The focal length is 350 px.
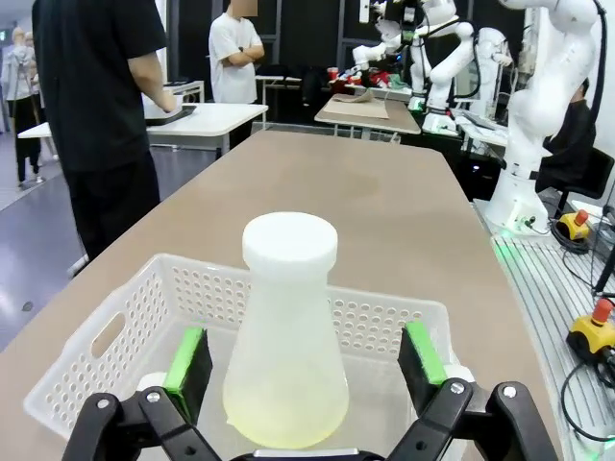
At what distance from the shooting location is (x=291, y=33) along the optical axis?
4461 millimetres

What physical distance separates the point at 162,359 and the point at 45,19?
38.70 inches

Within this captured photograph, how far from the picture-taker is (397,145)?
1036 millimetres

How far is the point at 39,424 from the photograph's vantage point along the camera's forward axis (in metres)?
0.212

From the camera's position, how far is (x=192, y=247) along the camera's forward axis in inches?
18.99

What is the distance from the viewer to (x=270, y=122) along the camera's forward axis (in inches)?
196.14

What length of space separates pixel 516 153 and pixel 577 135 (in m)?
1.886

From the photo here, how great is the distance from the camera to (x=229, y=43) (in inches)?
81.90

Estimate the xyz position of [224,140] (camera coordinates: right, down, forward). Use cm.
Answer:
(-33.3, -39.2, 135.0)

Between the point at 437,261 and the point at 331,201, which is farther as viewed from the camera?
the point at 331,201

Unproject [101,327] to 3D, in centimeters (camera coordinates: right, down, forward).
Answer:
(-16.8, 7.4, 24.5)

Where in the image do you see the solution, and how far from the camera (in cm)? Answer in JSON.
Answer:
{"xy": [285, 417], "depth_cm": 20.4}

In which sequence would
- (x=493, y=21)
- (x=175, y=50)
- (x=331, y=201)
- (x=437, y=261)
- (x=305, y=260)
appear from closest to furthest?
(x=305, y=260)
(x=437, y=261)
(x=331, y=201)
(x=493, y=21)
(x=175, y=50)

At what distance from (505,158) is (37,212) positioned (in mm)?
3308

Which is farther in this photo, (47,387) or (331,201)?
(331,201)

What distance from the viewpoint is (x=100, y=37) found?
671mm

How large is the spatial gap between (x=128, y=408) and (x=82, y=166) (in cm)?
99.7

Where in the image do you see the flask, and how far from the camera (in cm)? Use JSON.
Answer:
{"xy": [287, 346], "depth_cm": 18.4}

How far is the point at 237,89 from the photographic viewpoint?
2.329 metres
